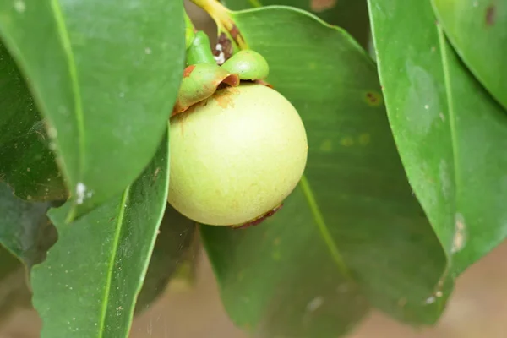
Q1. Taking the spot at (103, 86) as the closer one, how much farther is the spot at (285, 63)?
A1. ~8.2 cm

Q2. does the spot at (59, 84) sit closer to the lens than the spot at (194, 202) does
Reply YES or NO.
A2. YES

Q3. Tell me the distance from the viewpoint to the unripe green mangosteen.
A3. ~25.2 cm

